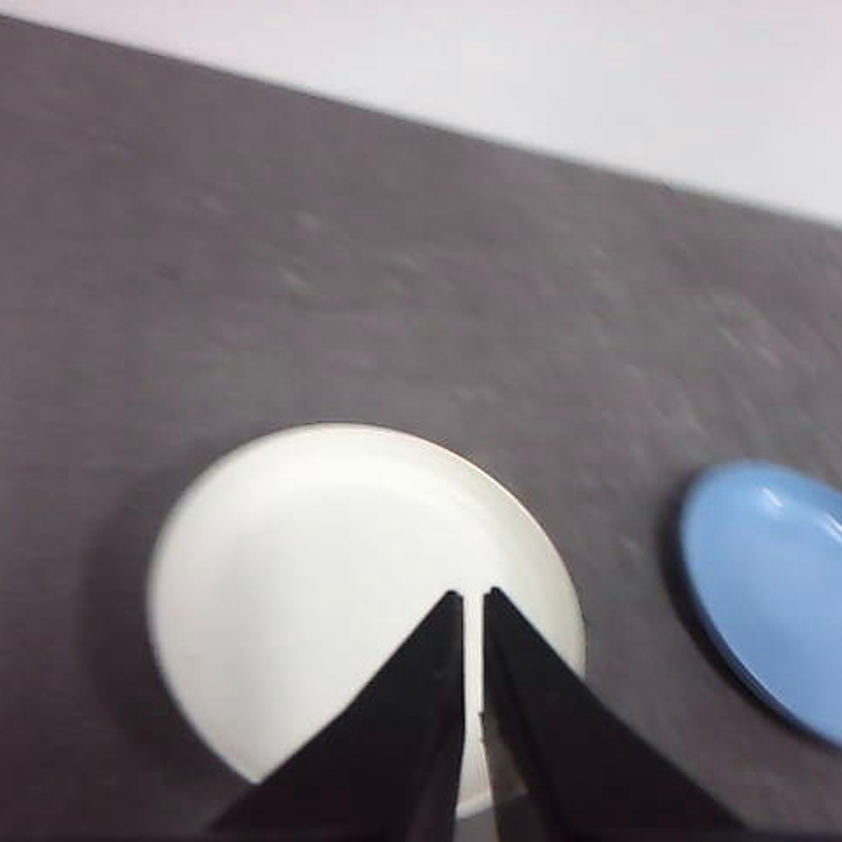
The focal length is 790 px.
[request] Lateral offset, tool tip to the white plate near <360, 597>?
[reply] 2.2 inches left.
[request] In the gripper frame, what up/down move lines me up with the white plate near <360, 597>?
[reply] 5.7 inches down.
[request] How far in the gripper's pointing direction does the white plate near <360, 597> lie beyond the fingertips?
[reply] 9.1 inches.
